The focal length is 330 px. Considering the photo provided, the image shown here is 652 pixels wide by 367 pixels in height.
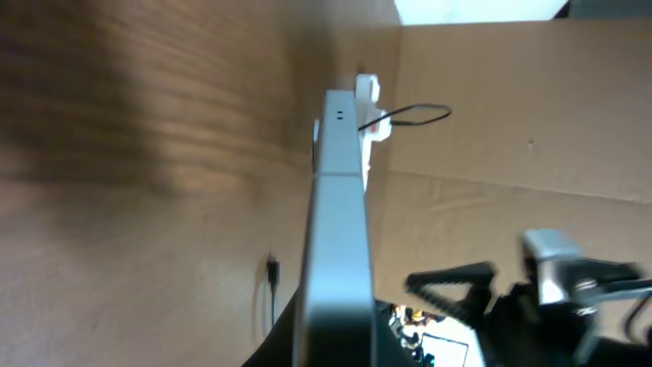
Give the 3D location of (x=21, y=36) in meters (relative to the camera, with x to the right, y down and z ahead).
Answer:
(-0.113, -0.054, 0.121)

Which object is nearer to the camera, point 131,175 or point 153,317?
point 131,175

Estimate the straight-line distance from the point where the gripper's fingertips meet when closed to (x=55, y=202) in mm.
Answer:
126

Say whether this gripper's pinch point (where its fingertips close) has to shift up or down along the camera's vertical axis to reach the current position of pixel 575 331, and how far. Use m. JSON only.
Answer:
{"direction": "down", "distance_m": 0.067}

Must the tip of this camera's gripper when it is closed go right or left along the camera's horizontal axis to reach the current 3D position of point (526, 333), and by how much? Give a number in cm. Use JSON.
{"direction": "right", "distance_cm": 14.4}

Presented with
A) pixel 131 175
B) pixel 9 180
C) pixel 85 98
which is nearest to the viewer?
pixel 9 180

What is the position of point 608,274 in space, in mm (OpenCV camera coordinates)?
(178, 58, 208)

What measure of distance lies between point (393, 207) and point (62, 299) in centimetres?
89.6

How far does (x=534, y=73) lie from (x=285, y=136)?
766 millimetres

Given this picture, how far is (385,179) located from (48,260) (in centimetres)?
86.9

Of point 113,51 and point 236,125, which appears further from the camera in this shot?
point 236,125

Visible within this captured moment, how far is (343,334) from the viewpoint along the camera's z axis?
56mm

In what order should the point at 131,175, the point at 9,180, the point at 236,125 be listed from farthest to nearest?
the point at 236,125, the point at 131,175, the point at 9,180

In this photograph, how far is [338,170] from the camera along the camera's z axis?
0.093 metres

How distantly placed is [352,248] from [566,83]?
0.953 m

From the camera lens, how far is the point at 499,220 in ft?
2.884

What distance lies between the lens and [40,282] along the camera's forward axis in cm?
13.8

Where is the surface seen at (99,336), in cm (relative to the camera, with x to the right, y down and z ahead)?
(-11.8, 7.8, 16.8)

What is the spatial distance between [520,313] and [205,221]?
250mm

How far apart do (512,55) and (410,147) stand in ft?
1.120

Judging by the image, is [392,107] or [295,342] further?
[392,107]

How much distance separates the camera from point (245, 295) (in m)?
0.304

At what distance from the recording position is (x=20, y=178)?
0.127 metres

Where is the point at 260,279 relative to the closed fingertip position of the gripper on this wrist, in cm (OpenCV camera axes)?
(-6.7, 6.1, 23.3)

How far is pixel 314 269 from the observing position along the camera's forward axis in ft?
0.216

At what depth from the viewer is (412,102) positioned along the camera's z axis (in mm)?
934

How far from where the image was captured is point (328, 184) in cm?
8.8
